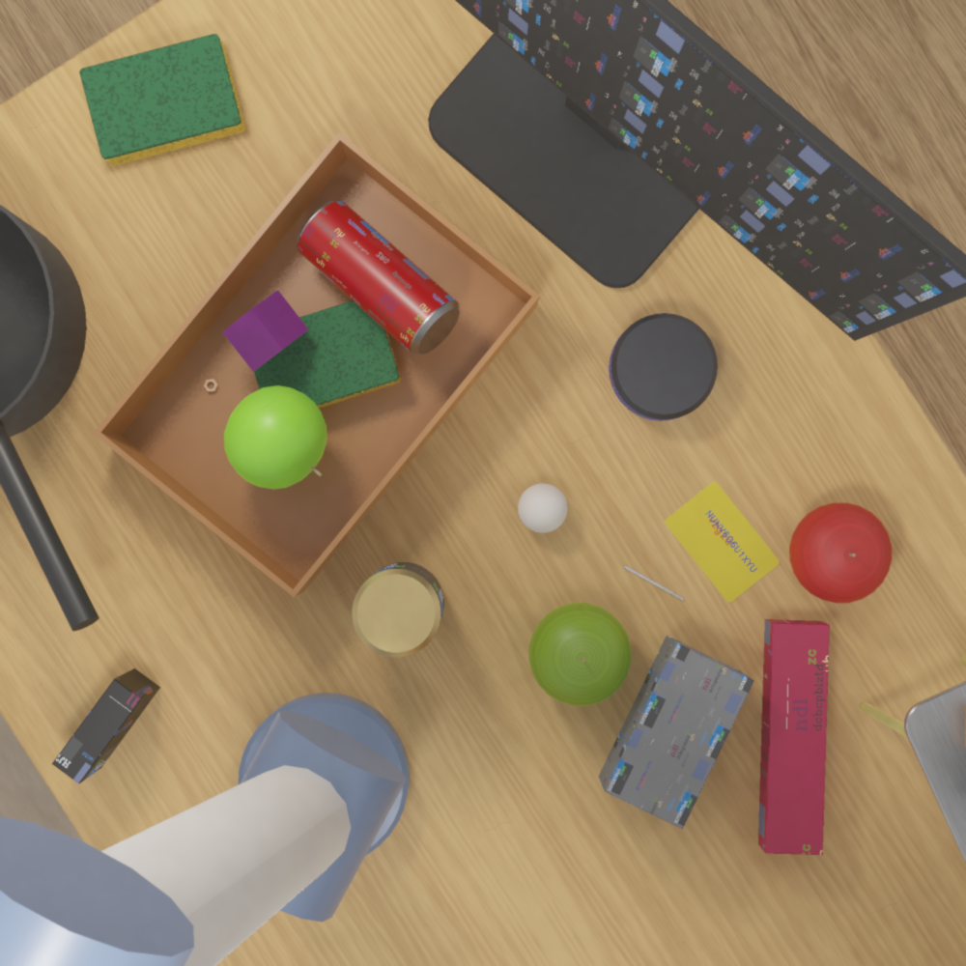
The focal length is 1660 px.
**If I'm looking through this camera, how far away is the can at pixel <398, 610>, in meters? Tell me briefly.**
Roughly 1.23 meters.

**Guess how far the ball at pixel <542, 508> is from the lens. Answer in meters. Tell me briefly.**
Around 1.31 meters.

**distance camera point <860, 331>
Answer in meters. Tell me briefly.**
About 1.23 meters from the camera.

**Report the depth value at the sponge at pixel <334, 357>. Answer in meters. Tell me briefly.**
Depth: 1.31 meters.

